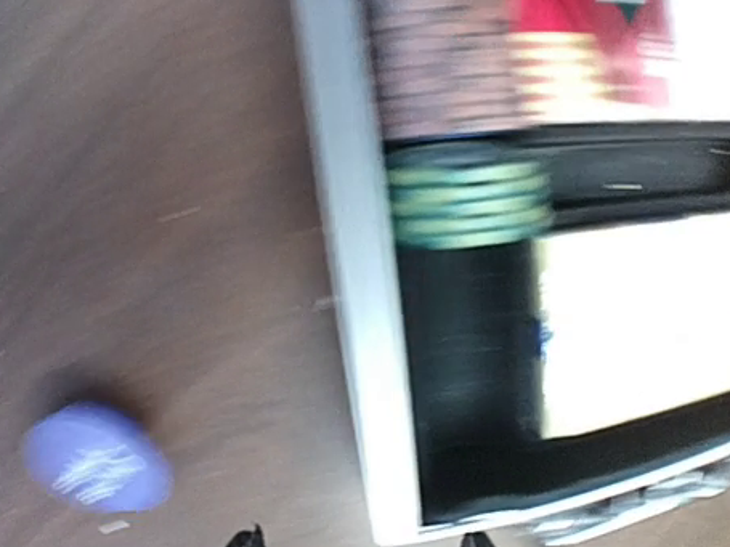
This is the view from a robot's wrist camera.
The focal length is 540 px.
Input: checking depth order, the silver-rimmed briefcase @ 345,279 or the purple chip @ 97,459 nearer the camera?
A) the silver-rimmed briefcase B) the purple chip
Output: A
Input: Distance of the spot at 262,390 from the lens?
A) 0.17 metres B) 0.10 metres C) 0.29 metres D) 0.49 metres
Output: A
Input: Estimate how far from the lens the cream card box @ 655,320 is.
A) 0.04 metres B) 0.31 metres C) 0.15 metres D) 0.08 metres
Output: C
Input: How far does the camera sit from the spot at 153,198?
A) 0.09 metres B) 0.16 metres C) 0.05 metres
Output: B
